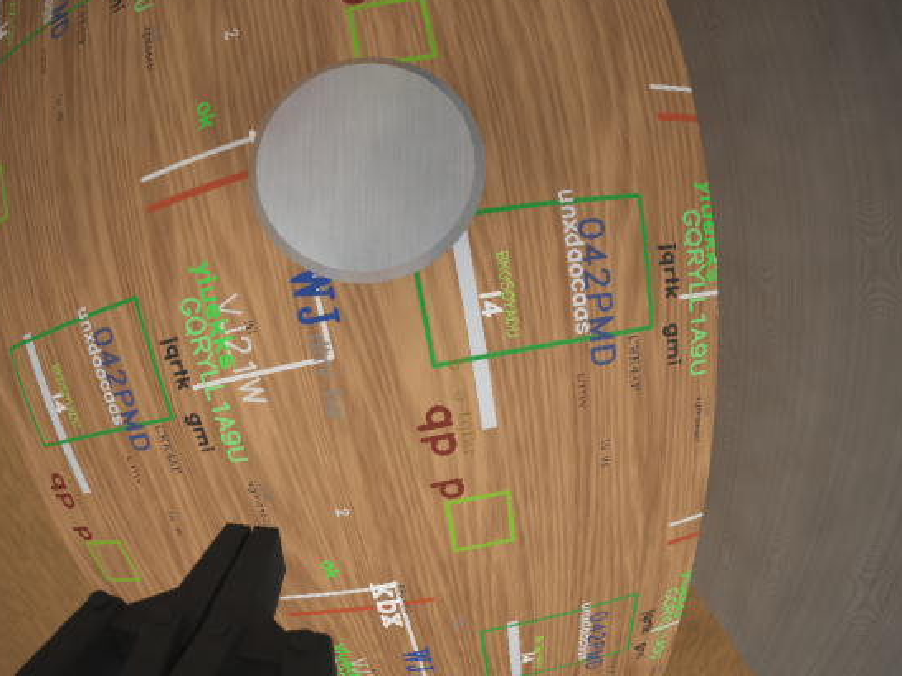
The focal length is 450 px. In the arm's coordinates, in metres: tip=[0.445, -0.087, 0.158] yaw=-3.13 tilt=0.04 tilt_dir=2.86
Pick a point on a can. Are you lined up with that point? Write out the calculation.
Can: at (367, 171)
Where the gripper would land: (343, 361)
Gap right in the image: about 0.023 m
Gap up in the image: about 0.089 m
Image right, in the arm's axes = (cos(yaw), sin(yaw)) = (cos(-3.13), sin(-3.13)) = (-1.000, -0.012)
Image up, in the arm's axes = (-sin(yaw), cos(yaw)) = (0.012, -1.000)
Move = gap right * image right + gap up * image up = 0.023 * (-1.000, -0.012) + 0.089 * (0.012, -1.000) = (-0.022, -0.089) m
New position = tip + move = (0.445, -0.087) + (-0.022, -0.089) = (0.423, -0.176) m
Distance to move = sqrt((-0.022)^2 + (-0.089)^2) = 0.092 m
Lined up (within 0.02 m)? 0.092 >= 0.02, so no
